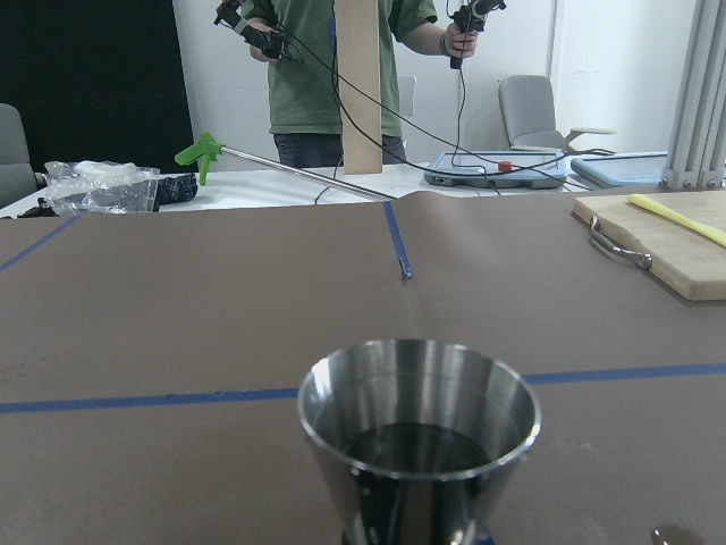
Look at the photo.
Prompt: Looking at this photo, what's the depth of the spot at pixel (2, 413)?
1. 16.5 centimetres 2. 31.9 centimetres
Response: 2

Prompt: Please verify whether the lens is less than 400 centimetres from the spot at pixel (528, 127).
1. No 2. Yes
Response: 2

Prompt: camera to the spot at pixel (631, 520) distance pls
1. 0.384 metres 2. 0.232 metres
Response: 2

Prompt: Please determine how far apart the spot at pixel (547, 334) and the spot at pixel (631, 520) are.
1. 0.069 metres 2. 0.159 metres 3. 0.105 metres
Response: 2

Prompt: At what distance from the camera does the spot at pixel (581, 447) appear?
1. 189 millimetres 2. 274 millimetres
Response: 2

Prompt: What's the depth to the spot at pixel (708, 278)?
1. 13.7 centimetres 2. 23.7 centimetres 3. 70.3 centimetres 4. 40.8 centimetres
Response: 4

